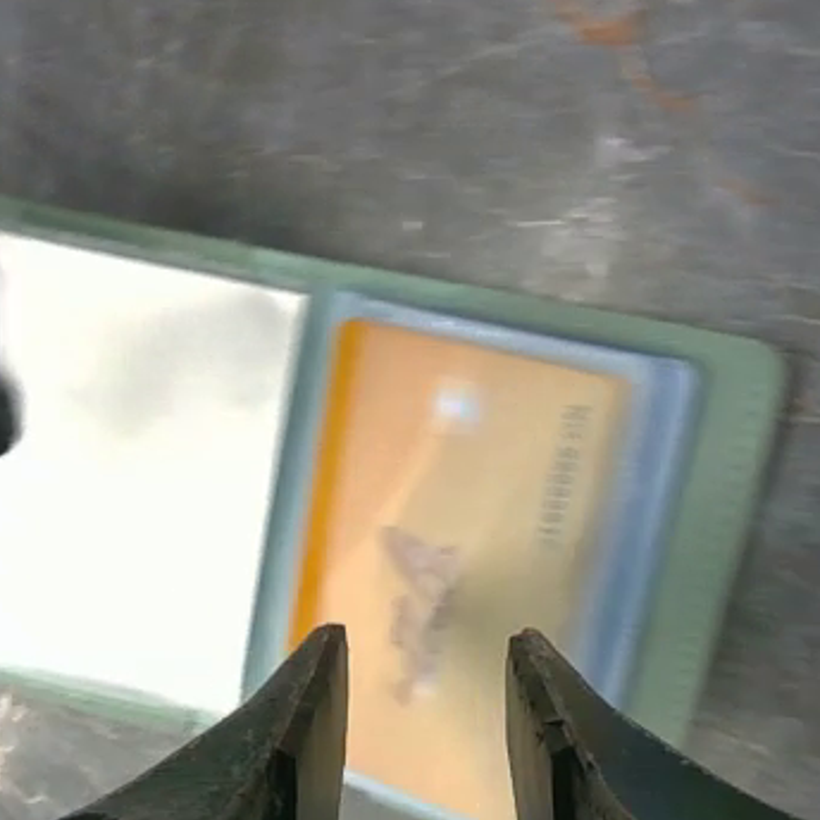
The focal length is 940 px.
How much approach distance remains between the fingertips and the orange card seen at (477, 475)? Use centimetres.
Around 3.0 cm to go.
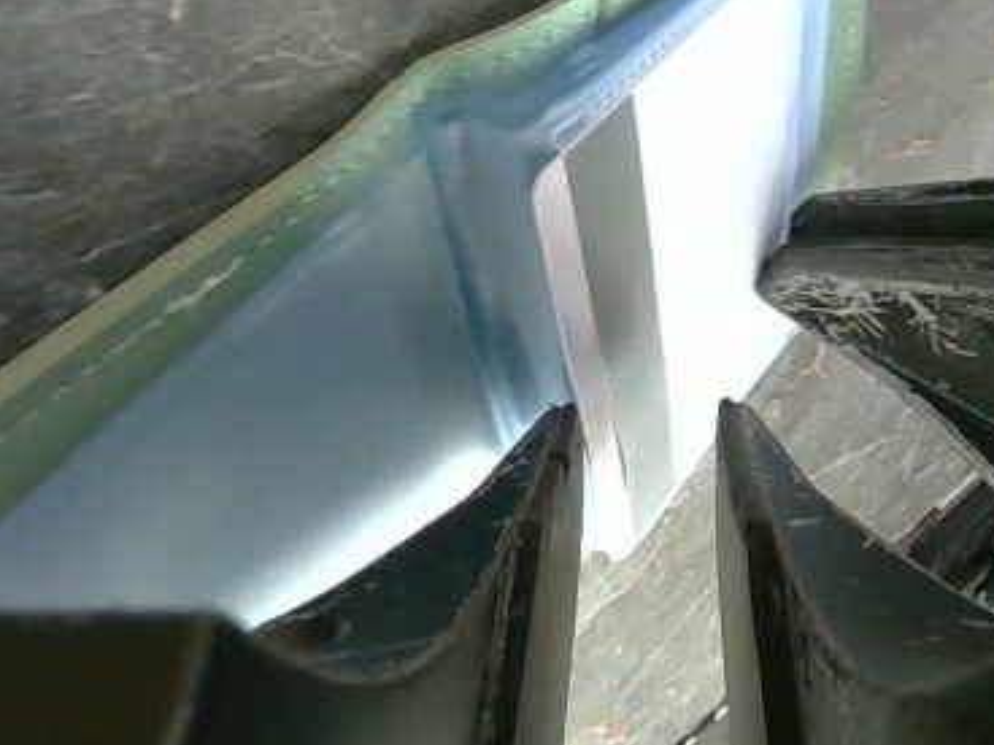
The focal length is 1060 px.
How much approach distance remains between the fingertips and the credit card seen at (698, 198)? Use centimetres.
Around 2.4 cm to go.
